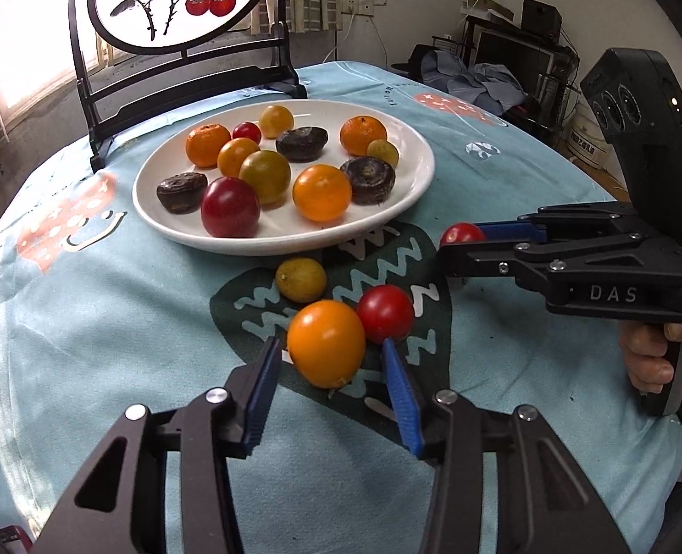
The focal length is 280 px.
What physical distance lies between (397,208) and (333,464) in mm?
137

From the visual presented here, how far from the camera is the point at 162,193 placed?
17.4 cm

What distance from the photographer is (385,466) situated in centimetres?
10.4

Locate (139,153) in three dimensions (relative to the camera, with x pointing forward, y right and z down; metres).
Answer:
(0.270, -0.259, -0.159)

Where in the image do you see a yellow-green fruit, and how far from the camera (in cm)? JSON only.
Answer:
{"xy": [301, 279], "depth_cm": 14.6}

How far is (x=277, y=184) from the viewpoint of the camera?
18.2cm

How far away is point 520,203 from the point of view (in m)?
0.235

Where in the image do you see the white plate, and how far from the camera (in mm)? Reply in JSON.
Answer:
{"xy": [418, 182], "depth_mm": 186}

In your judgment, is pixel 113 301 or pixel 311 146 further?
pixel 311 146

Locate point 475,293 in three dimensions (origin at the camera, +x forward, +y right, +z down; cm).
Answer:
(16.7, 8.7, 1.1)

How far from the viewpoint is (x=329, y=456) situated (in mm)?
107

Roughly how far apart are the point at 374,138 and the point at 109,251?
24.9cm

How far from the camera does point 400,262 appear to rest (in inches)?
7.10

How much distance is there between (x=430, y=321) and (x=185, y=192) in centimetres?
18.8

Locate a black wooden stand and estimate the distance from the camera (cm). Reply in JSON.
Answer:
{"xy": [184, 85], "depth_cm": 32.5}

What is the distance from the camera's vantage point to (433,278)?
17.4cm

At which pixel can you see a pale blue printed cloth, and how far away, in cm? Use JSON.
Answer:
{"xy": [102, 301], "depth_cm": 14.1}

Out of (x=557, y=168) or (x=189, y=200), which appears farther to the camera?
(x=557, y=168)

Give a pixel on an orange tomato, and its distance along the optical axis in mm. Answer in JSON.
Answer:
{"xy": [326, 342], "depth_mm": 113}

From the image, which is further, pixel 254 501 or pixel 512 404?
pixel 512 404

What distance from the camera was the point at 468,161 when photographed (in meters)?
0.266

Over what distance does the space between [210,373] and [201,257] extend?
0.083 m
